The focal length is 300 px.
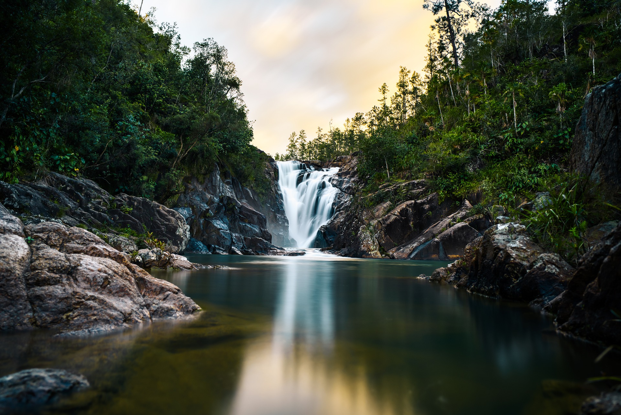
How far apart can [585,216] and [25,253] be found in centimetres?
925

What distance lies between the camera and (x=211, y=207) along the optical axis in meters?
24.5

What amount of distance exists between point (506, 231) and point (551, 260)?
1.45m

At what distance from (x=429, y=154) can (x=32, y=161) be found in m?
23.6

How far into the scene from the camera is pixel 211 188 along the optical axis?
26.0 m

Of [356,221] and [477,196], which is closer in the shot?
[477,196]

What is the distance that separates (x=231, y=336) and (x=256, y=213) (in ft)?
83.3

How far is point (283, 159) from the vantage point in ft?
237

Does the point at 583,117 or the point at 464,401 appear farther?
the point at 583,117

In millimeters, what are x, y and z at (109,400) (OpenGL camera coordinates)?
(-1376, -1321, -2082)

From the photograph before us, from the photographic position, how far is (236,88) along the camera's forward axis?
101 ft

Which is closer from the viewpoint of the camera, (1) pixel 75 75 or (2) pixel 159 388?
(2) pixel 159 388

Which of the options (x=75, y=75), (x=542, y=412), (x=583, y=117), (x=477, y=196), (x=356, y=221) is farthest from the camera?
(x=356, y=221)

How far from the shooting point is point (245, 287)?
25.0 feet

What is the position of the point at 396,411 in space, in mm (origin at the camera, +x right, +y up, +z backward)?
(604, -1429, -2127)

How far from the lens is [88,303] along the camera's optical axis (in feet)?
12.0

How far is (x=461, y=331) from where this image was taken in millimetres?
4156

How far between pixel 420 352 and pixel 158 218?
15.9 metres

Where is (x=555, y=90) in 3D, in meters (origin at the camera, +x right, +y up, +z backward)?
(15.15, 7.27, -18.81)

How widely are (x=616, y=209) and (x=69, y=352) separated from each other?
28.7 ft

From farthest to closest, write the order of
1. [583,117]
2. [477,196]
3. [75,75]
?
[477,196], [75,75], [583,117]

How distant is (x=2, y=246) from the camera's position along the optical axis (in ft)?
11.7

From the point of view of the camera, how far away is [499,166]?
1962 cm
